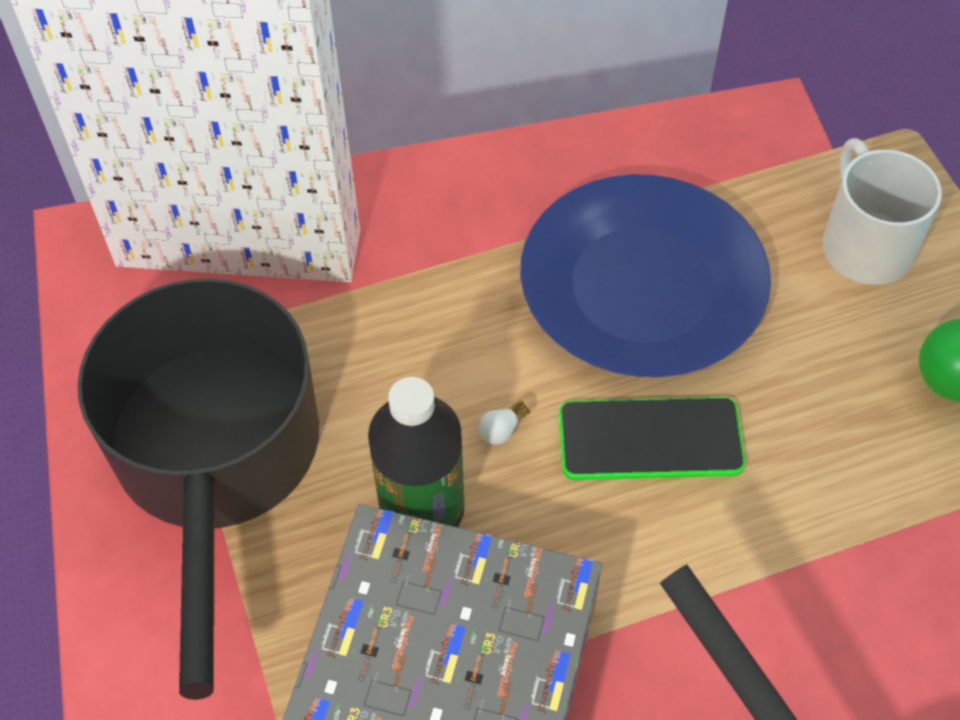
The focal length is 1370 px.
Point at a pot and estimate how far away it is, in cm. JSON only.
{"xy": [205, 410], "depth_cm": 109.6}
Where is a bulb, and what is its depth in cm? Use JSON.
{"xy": [502, 423], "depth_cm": 106.2}
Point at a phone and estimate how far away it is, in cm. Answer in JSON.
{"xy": [651, 438], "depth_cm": 107.4}
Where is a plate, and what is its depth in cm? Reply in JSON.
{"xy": [645, 275], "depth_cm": 116.3}
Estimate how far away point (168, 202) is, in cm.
109.5
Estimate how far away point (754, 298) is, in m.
1.132
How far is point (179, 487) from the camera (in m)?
0.981
